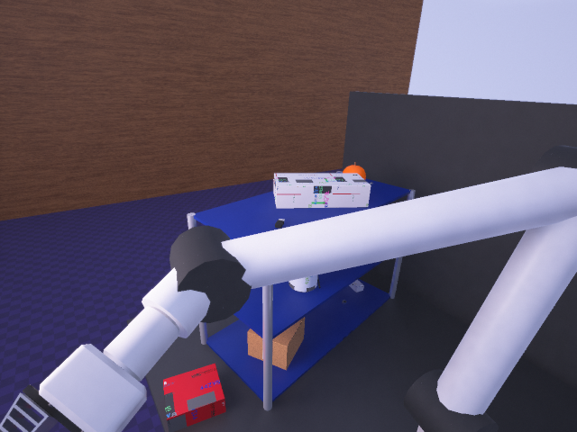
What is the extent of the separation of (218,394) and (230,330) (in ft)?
0.698

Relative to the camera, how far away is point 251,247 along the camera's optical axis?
34.4 centimetres

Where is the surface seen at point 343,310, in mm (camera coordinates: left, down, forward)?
(-158, 275, 911)

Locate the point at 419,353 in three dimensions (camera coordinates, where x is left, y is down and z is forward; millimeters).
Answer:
(-326, 342, 784)

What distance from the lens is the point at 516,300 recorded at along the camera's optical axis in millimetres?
370

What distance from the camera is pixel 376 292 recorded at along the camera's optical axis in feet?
3.257

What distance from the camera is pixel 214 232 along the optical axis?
15.03 inches

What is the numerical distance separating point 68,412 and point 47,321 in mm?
2027

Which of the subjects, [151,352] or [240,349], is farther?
[240,349]

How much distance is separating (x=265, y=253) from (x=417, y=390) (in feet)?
1.025

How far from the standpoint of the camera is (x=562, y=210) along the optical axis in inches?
12.99

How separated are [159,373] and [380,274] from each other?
0.738m

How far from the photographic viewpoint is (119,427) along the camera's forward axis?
25.4cm

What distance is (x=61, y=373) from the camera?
25.8 centimetres

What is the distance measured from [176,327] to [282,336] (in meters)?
0.448

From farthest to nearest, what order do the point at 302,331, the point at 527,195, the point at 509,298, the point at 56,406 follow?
the point at 302,331 → the point at 509,298 → the point at 527,195 → the point at 56,406

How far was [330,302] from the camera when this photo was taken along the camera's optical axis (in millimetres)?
942

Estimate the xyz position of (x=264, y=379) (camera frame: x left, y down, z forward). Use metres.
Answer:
(0.046, 0.314, 0.605)

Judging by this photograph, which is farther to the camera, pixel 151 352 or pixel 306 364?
pixel 306 364

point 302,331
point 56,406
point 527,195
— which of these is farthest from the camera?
point 302,331

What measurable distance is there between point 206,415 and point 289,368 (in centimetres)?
20.0

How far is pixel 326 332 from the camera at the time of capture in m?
0.831

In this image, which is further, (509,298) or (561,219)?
(509,298)
